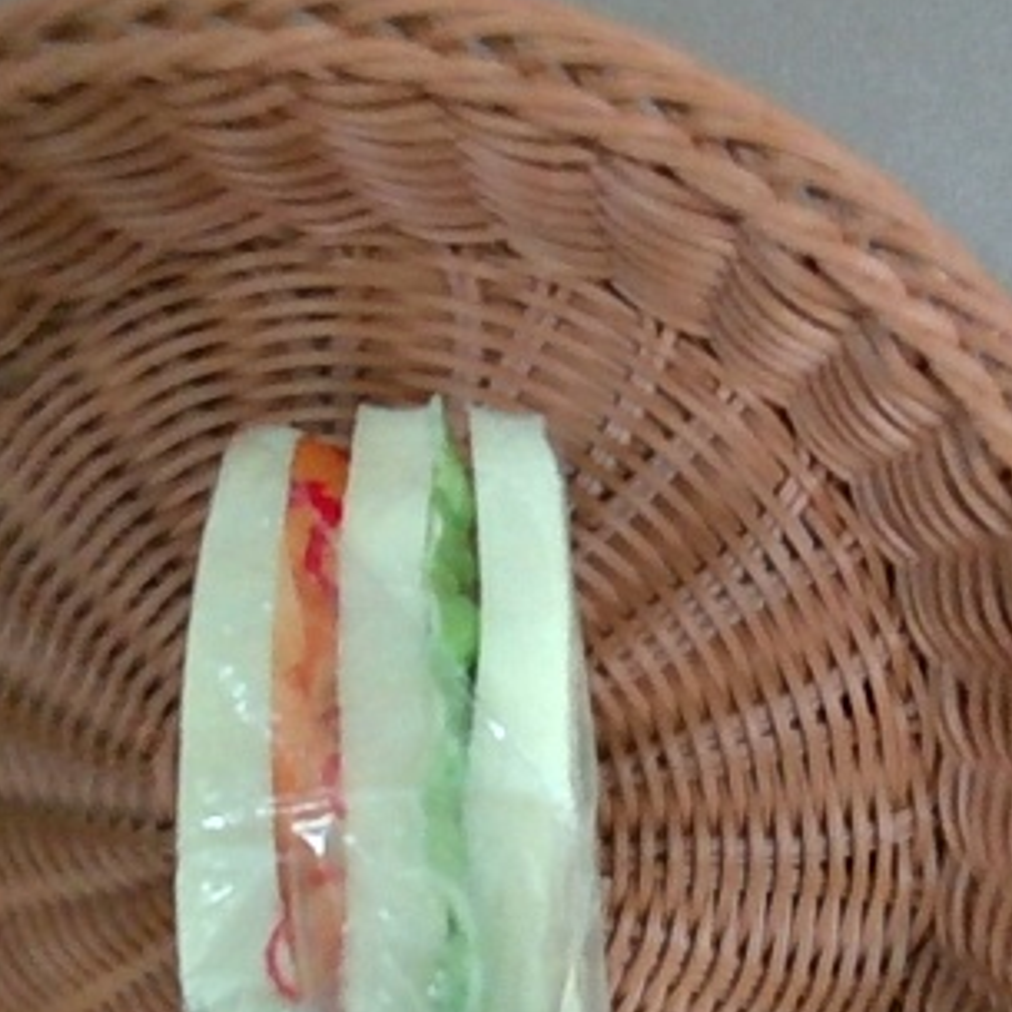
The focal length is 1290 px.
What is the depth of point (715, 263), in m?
0.197
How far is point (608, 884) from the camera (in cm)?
24.4
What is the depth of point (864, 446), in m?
0.206
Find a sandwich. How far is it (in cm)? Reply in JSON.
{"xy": [383, 837], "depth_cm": 13.4}
